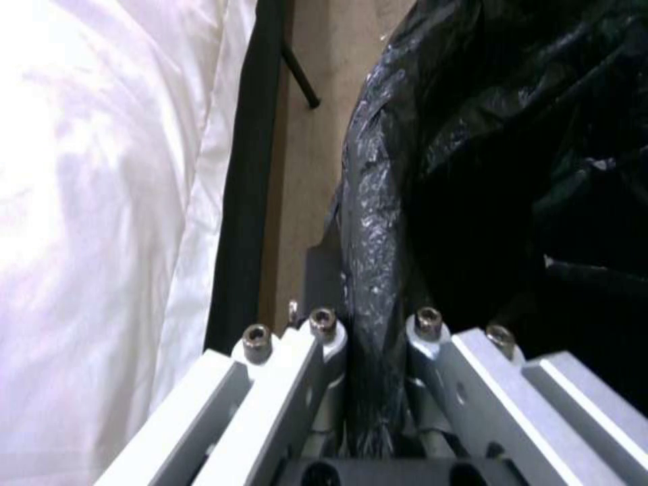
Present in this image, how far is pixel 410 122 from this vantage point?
0.12 metres

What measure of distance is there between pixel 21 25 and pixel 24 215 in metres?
0.10

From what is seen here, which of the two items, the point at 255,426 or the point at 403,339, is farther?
the point at 403,339

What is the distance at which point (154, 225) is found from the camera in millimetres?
267

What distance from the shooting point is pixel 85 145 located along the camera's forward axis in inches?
8.78

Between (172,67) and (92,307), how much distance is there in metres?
0.19

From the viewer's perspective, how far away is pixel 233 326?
1.204ft

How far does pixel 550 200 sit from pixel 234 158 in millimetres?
361

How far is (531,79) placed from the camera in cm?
15.4

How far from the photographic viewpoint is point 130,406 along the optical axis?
0.733 ft

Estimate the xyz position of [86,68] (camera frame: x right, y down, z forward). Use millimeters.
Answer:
(-171, -94, 236)

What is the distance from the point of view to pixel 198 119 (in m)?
0.34

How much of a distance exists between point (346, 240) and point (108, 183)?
0.20 meters

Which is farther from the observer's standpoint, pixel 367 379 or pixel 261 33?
pixel 261 33

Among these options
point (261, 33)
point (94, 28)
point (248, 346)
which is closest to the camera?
point (248, 346)

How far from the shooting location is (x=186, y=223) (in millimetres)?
309

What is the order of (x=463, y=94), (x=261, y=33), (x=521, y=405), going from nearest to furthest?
(x=521, y=405) < (x=463, y=94) < (x=261, y=33)

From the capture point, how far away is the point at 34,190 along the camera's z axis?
0.19 meters

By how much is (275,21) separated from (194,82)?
0.43 metres

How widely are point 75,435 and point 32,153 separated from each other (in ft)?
0.41

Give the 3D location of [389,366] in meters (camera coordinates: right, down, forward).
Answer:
(0.017, 0.025, 0.087)

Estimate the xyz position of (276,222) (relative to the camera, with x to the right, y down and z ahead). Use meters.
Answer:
(-0.112, -0.035, 0.792)

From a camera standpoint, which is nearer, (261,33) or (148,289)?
(148,289)
